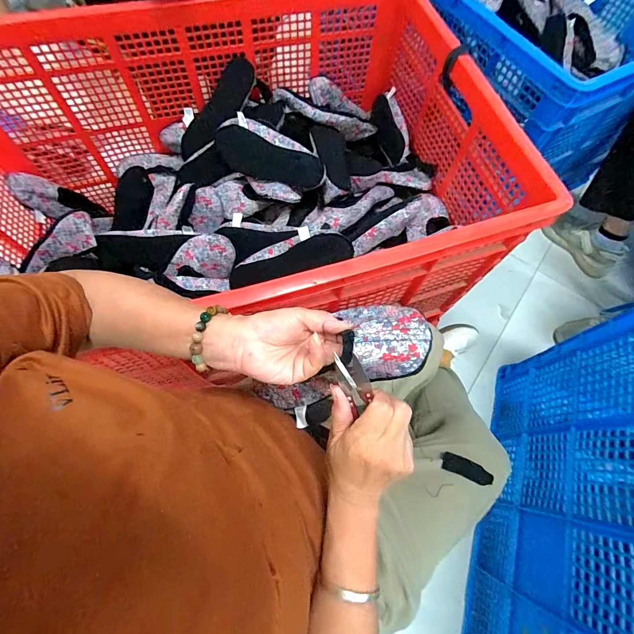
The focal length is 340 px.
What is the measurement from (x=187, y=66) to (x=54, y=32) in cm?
24.3

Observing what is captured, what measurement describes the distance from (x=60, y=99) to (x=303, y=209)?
0.59m

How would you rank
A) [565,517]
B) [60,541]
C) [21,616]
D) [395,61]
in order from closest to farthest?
[21,616], [60,541], [565,517], [395,61]

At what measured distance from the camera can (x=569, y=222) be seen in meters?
1.11

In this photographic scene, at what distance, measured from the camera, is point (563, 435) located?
659 mm

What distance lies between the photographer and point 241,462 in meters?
0.29

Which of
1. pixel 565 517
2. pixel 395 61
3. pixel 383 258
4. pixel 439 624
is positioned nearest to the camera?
pixel 383 258

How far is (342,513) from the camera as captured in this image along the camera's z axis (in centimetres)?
30.8

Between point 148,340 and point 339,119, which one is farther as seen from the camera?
point 339,119

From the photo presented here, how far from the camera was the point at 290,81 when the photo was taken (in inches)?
34.57

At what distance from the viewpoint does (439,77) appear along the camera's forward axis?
70.8cm

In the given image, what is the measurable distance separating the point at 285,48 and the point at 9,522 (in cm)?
97.7

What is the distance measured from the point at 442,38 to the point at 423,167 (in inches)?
12.92

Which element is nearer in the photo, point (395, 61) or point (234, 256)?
point (234, 256)

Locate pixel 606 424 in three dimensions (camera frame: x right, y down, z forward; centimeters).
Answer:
(49.1, 18.2, 56.8)

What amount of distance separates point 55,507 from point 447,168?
33.46 inches

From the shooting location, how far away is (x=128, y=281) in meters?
0.35

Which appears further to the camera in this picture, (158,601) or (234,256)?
(234,256)

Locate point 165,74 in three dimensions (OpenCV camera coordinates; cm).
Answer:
(-34.6, -55.4, 76.8)

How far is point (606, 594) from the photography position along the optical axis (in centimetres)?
48.6

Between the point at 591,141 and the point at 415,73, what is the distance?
51.4 cm

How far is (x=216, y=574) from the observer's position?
0.677 ft

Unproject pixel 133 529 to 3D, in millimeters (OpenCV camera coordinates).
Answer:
(-107, 124, 197)
